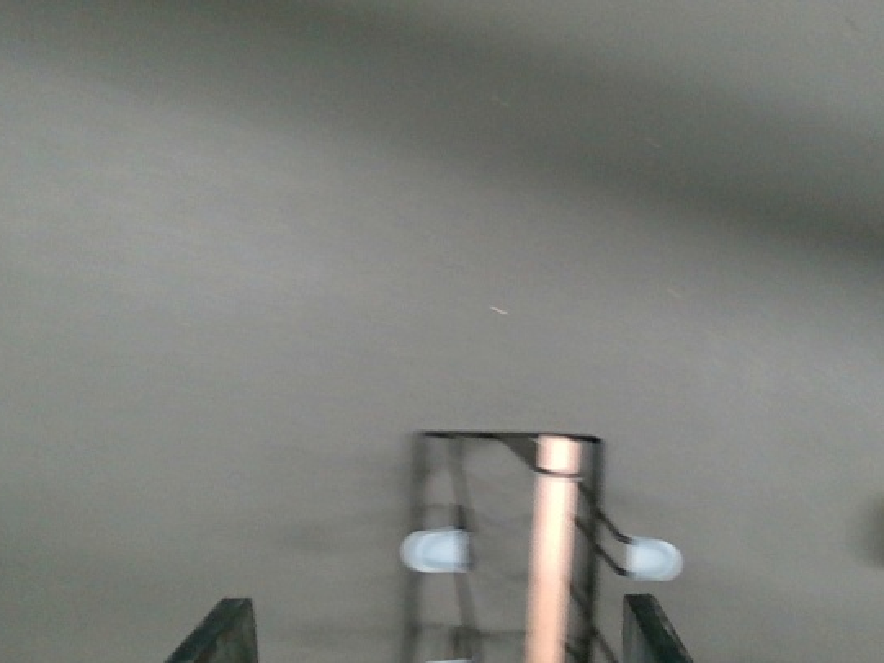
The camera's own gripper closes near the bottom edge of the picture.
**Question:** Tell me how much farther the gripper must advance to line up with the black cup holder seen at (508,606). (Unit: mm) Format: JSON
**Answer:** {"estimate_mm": 288}

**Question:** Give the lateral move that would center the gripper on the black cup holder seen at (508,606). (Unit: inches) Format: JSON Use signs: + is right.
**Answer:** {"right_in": 1.2}

